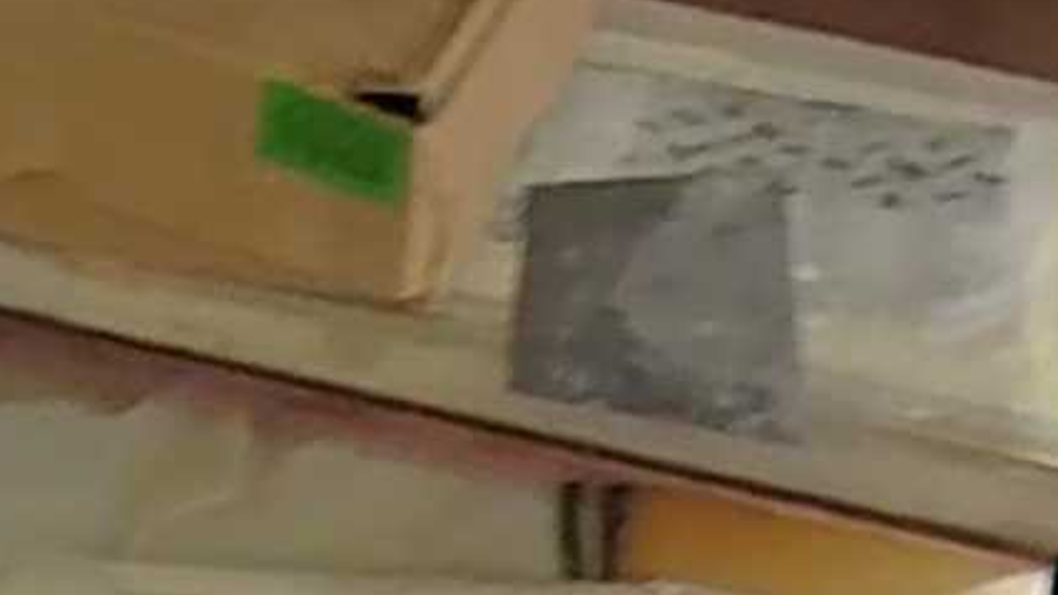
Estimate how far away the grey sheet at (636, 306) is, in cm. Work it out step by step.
Endpoints: (507, 340), (800, 340)
Real size ≈ 10.3 cm
Size in the image = 800 - 507 = 293 px
Focal length ≈ 1830 px
Depth = focal length * real size / size in the image = 1830 * 10.3 / 293 = 64.3 cm
